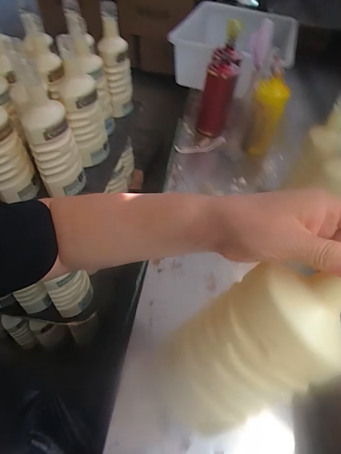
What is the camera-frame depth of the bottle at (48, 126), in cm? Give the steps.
Edge pixels: (23, 57), (70, 195)
Physical size parallel to the image plane ≈ 26.1 cm
Size in pixels = √((70 - 23)² + (195 - 57)²) = 146 px
Focal length ≈ 290 px
Depth = focal length · physical size / size in pixels = 290 · 26.1 / 146 = 51.8 cm
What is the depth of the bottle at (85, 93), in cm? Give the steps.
Edge pixels: (62, 34), (97, 164)
Physical size parallel to the image plane ≈ 27.5 cm
Size in pixels = √((97 - 62)² + (164 - 34)²) = 135 px
Depth = focal length · physical size / size in pixels = 290 · 27.5 / 135 = 59.1 cm
